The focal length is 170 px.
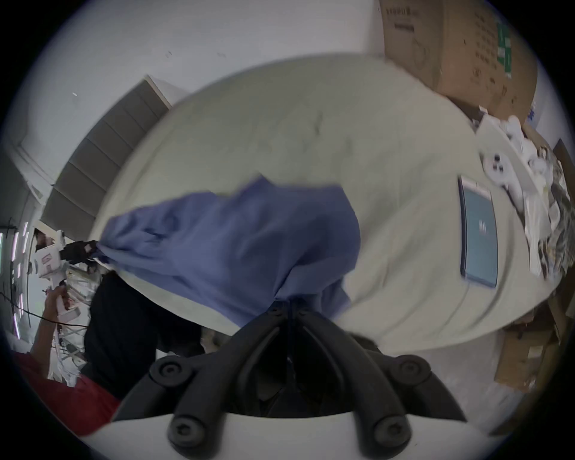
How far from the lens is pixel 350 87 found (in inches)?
11.05

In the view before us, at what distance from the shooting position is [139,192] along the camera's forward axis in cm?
29.6

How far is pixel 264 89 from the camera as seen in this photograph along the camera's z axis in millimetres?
340

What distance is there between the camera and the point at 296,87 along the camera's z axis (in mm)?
314

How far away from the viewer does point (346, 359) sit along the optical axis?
50 millimetres

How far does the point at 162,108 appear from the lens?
1.989 feet

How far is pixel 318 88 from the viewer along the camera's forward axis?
295 millimetres

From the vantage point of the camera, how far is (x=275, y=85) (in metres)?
0.339
